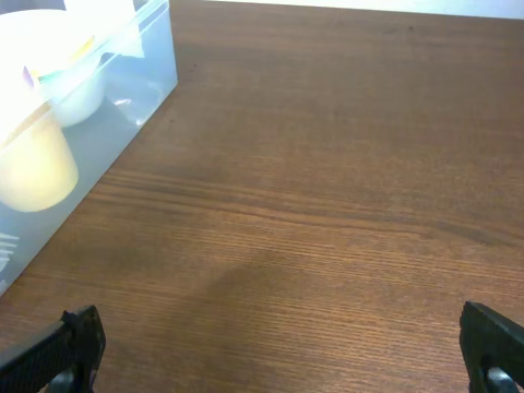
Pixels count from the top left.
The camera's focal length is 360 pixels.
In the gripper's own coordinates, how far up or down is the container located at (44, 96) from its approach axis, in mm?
36 up
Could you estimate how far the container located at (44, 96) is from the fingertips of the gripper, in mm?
210
